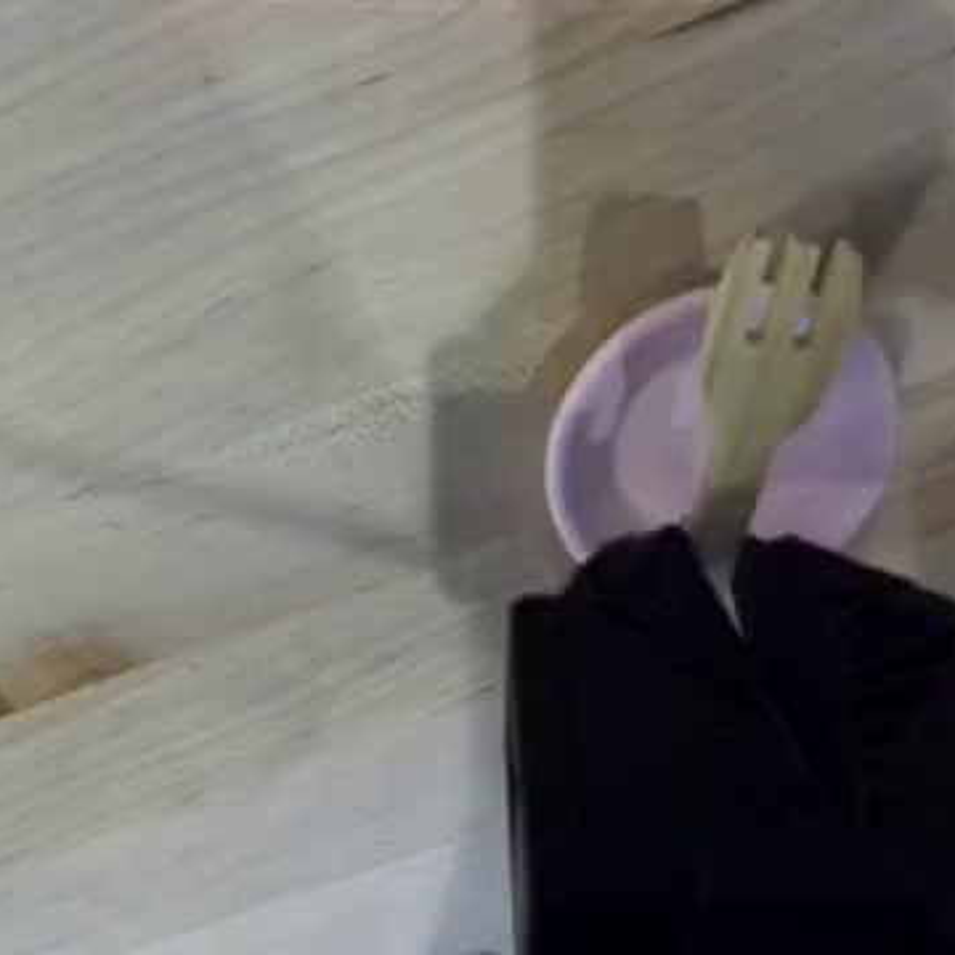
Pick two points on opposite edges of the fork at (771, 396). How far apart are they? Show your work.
True size ≈ 2.4 cm
Endpoints: (702, 363), (809, 415)
Size in pixels = sqrt((809 - 702)^2 + (415 - 363)^2) = 119 px
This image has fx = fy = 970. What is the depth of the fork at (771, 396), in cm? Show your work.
Depth = focal length * true size / size in pixels = 970 * 2.4 / 119 = 19.6 cm
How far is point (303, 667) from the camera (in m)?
0.24
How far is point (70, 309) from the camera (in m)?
0.19
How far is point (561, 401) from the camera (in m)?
0.21
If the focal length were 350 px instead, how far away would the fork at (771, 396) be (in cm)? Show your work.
Depth = focal length * true size / size in pixels = 350 * 2.4 / 119 = 7.1 cm
